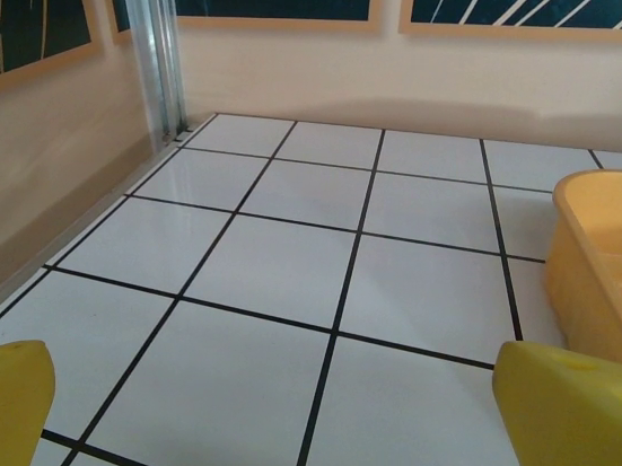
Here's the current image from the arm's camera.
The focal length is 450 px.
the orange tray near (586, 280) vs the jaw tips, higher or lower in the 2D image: higher
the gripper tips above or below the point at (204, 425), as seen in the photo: above
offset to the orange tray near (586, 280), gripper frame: 15.1 centimetres to the right, then 5.5 centimetres down, then 10.4 centimetres forward
